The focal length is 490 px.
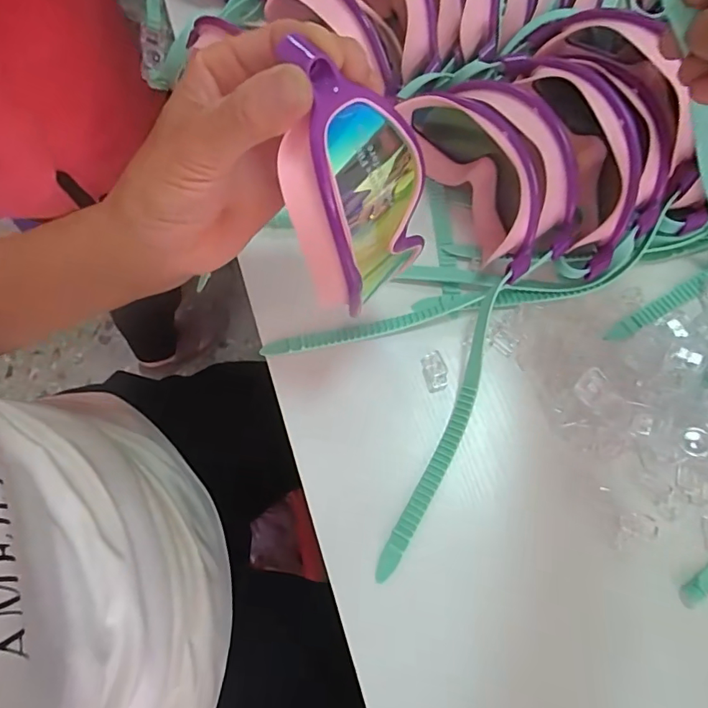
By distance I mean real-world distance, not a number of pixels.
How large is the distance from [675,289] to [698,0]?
0.174 m

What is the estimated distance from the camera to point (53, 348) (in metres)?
1.081

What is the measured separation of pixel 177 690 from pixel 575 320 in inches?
14.66

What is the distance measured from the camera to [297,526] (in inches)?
23.74

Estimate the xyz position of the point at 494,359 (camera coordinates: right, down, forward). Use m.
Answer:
(0.093, 0.004, 0.326)

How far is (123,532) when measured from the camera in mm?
316

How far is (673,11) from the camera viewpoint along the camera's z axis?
0.228 metres

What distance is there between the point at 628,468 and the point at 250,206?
0.265 meters

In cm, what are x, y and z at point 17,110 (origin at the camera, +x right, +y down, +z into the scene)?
(-29.5, -21.3, 43.2)

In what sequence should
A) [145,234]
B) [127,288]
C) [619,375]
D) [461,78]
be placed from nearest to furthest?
[145,234], [127,288], [619,375], [461,78]

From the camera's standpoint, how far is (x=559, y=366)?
0.314m

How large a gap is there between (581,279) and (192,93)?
10.18 inches

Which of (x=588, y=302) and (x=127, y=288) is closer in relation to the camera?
(x=127, y=288)

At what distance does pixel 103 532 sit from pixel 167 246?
18.8 cm

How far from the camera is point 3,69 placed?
410mm

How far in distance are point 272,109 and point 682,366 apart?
0.286m

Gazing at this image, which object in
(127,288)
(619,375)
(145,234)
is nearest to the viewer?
(145,234)

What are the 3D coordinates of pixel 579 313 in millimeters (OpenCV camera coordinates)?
(151, -27, 330)

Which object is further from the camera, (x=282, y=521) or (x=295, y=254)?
(x=282, y=521)

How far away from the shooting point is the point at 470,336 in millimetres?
326

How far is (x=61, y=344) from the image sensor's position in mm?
1086

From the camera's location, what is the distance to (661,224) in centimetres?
32.6

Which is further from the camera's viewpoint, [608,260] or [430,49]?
[430,49]
